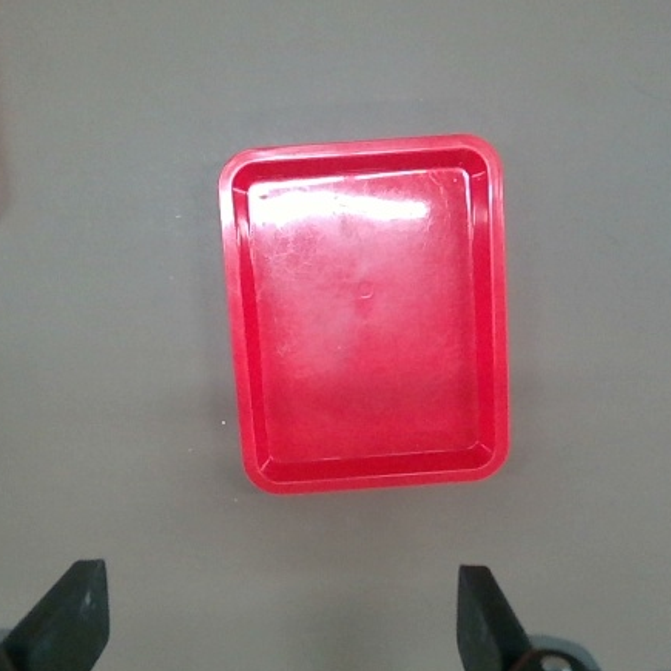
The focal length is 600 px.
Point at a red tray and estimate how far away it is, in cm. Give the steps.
Position in the image: (366, 250)
Edge pixels: (357, 142), (382, 485)
Size in pixels = √((382 − 357)² + (485 − 142)²) = 344 px
True size ≈ 32.8 cm
Distance from the camera = focal length × true size / size in pixels = 600 × 32.8 / 344 = 57.2 cm
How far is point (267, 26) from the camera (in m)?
0.56
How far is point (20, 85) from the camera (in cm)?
56.3
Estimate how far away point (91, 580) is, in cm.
14.0
